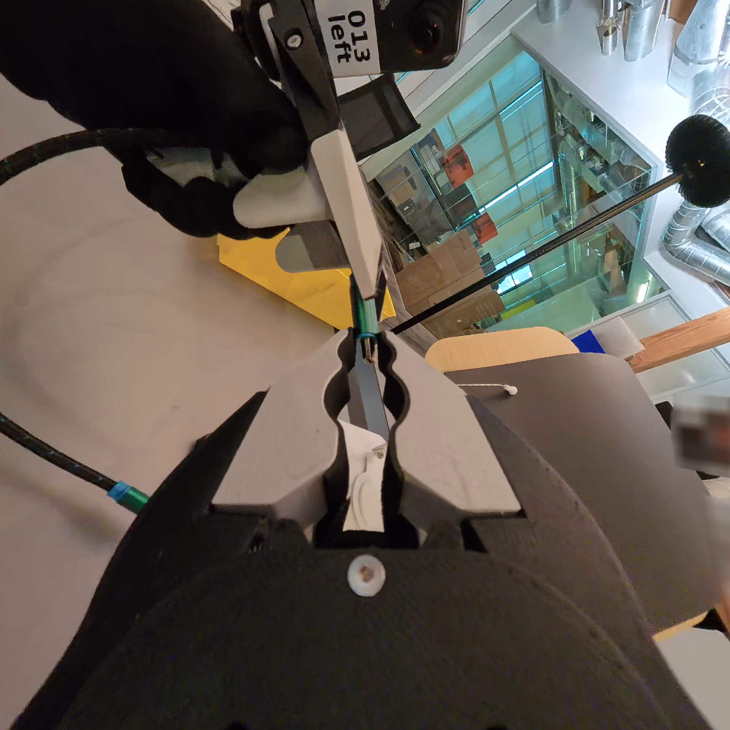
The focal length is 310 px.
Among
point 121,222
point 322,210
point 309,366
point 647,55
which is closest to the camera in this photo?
point 309,366

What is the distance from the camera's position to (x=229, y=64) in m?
0.13

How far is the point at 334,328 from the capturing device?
0.56m

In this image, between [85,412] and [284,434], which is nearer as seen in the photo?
[284,434]

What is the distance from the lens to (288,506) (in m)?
0.06

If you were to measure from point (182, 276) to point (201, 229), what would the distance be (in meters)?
0.20

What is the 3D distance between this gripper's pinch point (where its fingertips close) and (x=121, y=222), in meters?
0.31

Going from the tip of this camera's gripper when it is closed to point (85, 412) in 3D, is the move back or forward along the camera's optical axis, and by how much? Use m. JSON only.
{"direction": "forward", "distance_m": 0.062}

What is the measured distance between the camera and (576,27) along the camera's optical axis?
10.698ft

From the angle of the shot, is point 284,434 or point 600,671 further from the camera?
point 284,434

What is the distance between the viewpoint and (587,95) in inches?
116.77

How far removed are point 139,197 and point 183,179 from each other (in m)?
0.04

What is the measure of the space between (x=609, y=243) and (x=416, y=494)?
559.0 cm

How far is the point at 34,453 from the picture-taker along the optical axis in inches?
7.00

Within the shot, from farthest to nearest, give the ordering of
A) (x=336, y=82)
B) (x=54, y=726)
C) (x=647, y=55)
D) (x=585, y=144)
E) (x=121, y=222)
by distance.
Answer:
(x=585, y=144)
(x=336, y=82)
(x=647, y=55)
(x=121, y=222)
(x=54, y=726)

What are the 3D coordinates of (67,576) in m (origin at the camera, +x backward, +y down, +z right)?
(-0.175, 0.121, -0.171)

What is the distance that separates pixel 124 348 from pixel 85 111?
168 millimetres

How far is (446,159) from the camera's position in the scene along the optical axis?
4906 millimetres

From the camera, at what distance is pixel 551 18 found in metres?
3.45

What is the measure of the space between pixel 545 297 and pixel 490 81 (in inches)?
125.72

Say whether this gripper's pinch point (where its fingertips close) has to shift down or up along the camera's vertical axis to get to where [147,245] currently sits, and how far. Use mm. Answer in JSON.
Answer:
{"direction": "up", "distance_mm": 107}

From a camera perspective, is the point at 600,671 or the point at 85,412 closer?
the point at 600,671

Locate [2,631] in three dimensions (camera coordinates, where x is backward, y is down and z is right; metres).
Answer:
(-0.151, 0.131, -0.178)

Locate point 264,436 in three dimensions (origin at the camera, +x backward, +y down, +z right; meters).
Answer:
(-0.080, 0.019, -0.026)

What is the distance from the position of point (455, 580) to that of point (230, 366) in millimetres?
328

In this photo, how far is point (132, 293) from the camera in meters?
0.28

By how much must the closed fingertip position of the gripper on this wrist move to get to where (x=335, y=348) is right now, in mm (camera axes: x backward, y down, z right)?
(36, 9, -12)
